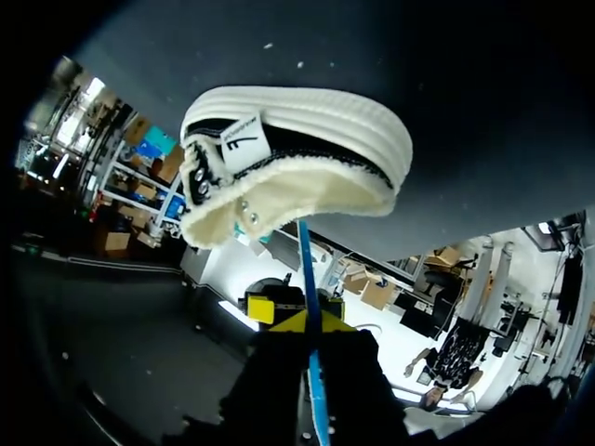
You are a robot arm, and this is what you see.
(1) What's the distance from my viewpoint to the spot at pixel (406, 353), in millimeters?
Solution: 2691 millimeters
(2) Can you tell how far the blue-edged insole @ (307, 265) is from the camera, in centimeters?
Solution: 11.7 centimeters
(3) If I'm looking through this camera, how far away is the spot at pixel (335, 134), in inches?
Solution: 3.6 inches
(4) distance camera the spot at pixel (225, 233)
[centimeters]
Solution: 18.3 centimeters
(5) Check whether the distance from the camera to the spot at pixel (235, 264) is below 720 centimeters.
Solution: Yes
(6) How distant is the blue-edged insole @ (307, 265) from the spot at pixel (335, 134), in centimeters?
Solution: 7.7 centimeters
